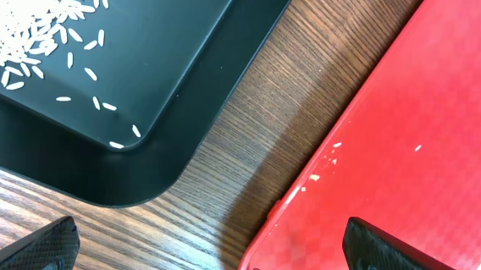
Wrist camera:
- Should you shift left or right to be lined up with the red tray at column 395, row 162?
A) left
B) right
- B
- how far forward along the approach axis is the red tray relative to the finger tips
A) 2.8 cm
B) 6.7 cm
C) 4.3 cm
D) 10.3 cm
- D
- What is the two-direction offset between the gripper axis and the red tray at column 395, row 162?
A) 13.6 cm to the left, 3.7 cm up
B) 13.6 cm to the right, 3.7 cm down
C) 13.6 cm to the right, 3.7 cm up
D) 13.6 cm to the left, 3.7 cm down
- B
